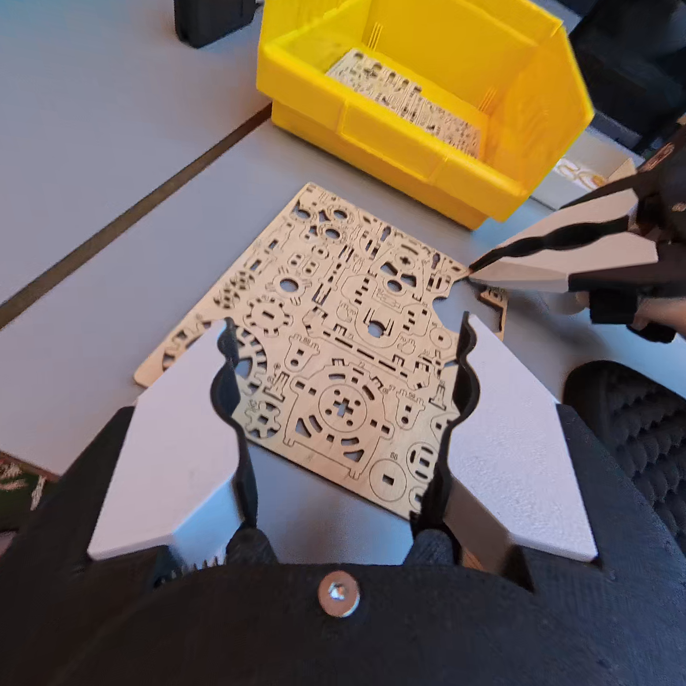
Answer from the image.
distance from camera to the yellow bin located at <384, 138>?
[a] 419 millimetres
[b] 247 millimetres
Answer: b
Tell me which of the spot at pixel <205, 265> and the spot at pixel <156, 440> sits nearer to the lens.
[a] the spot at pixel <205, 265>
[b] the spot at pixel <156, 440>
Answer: b
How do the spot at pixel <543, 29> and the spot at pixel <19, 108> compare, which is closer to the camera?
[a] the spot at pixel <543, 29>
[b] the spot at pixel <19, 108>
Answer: b
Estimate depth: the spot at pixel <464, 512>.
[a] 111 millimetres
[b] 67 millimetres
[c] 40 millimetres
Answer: b
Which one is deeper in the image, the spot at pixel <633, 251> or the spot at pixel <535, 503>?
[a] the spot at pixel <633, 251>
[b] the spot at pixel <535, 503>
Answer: a
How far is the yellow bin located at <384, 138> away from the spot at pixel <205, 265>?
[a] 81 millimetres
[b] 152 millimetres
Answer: b
